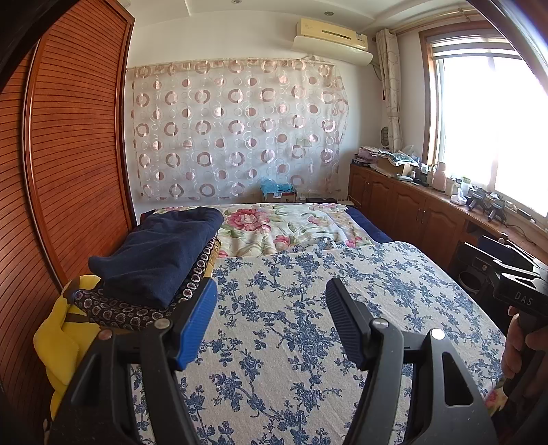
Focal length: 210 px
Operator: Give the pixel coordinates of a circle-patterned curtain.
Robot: <236, 127>
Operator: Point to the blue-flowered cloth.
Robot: <308, 308>
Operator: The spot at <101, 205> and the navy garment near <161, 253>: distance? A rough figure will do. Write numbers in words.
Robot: Eighty-one centimetres
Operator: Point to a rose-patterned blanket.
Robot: <284, 223>
